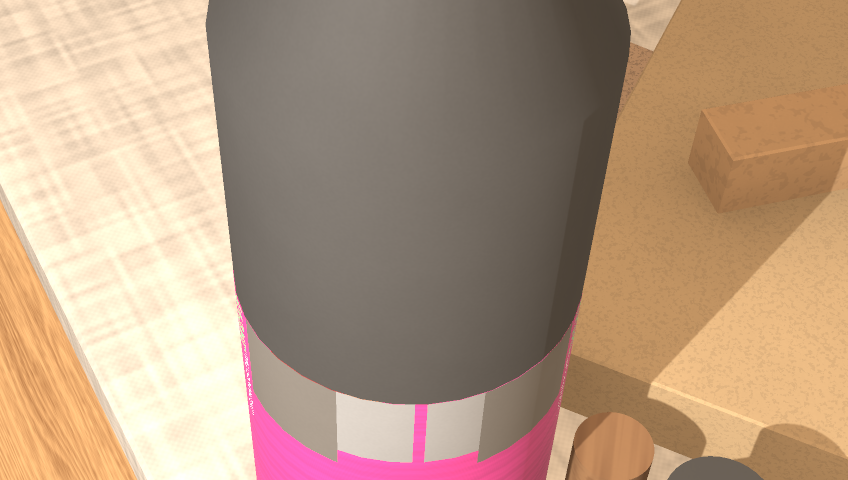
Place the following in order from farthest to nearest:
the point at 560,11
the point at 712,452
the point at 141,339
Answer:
the point at 141,339, the point at 712,452, the point at 560,11

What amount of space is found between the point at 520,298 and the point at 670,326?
150 mm

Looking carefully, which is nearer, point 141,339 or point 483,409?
point 483,409

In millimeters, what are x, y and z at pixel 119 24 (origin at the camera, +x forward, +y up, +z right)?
(628, 103, -145)

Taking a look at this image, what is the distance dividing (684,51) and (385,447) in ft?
0.841

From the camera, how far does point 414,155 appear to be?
244mm

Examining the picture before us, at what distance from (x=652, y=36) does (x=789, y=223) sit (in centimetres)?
20.5

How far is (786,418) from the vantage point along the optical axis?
15.73 inches

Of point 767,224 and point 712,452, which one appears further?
point 767,224

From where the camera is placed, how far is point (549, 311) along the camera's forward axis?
0.298 meters

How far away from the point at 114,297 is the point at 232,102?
27.7 cm

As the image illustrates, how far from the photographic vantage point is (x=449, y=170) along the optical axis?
246 millimetres

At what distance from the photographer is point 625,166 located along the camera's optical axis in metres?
0.469

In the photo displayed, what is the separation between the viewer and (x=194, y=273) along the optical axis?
0.527 m

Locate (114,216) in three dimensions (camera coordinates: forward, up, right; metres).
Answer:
(0.546, 0.010, -0.128)

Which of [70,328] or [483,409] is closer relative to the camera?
[483,409]

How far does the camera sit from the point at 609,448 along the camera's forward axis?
0.380 metres

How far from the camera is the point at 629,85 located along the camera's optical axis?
545 mm

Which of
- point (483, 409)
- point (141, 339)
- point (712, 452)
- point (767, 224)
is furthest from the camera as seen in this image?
point (141, 339)

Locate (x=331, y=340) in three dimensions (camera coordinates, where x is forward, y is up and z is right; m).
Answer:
(0.290, -0.022, -0.020)

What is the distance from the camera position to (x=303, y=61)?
0.244 m

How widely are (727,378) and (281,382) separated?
0.158m

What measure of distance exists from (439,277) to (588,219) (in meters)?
0.041
